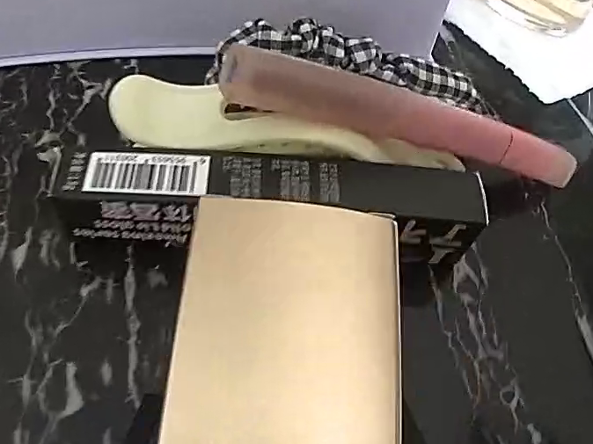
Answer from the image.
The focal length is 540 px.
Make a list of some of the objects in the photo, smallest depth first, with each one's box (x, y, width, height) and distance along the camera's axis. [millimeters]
pink lip gloss tube: [219, 44, 357, 143], 125 mm
black lip gloss box: [53, 148, 436, 116], 132 mm
black checkered scrunchie: [206, 18, 283, 96], 149 mm

